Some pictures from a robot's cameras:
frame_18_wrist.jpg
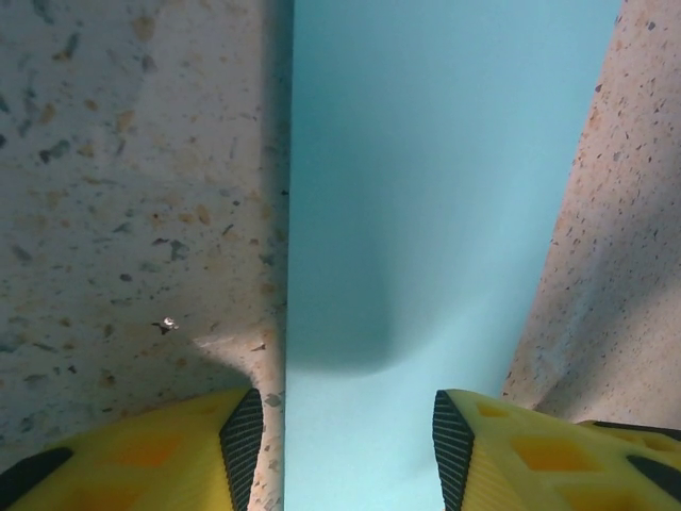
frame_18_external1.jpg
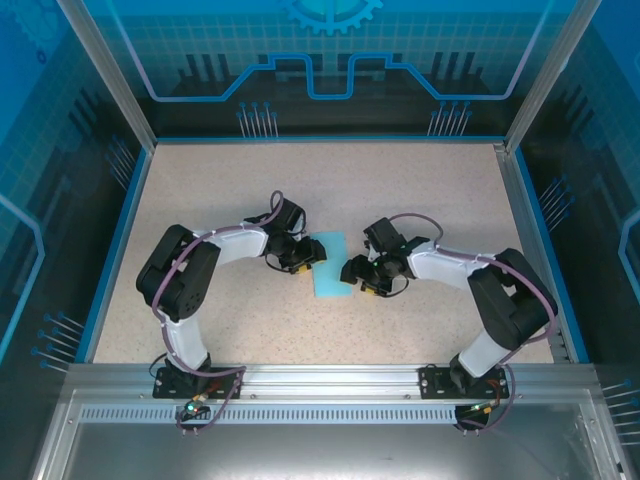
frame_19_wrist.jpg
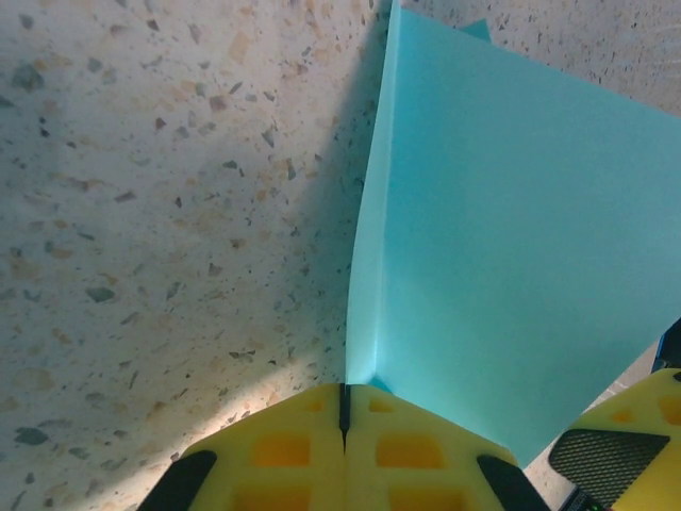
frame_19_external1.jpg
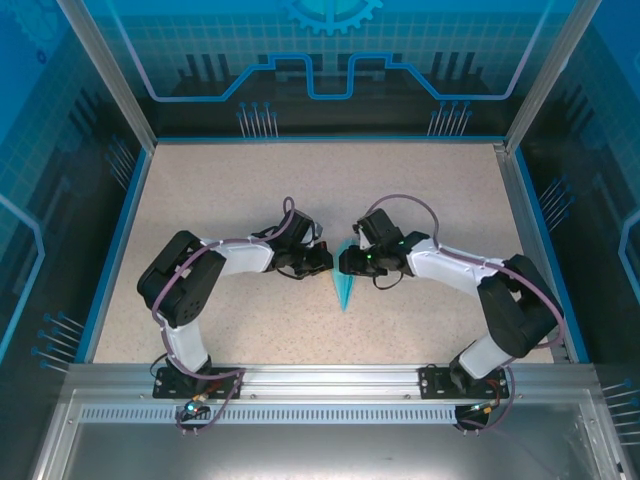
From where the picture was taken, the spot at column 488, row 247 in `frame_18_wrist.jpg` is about 0.120 m away.
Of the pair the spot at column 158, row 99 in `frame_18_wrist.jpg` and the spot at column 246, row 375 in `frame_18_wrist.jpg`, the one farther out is the spot at column 246, row 375 in `frame_18_wrist.jpg`.
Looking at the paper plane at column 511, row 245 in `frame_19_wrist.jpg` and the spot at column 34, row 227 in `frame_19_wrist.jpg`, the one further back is the paper plane at column 511, row 245 in `frame_19_wrist.jpg`.
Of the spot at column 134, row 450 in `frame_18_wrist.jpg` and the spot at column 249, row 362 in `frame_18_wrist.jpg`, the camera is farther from the spot at column 249, row 362 in `frame_18_wrist.jpg`.
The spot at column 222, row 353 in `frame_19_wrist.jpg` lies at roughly 0.092 m from the camera.
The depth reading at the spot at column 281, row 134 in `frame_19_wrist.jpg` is 0.089 m.
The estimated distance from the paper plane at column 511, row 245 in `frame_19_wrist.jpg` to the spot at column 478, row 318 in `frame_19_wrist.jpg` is 0.021 m.
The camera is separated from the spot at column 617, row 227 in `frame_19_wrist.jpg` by 0.093 m.
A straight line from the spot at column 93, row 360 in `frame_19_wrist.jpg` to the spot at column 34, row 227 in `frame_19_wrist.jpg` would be 0.026 m long.
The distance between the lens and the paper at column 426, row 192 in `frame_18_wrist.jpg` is 0.098 m.
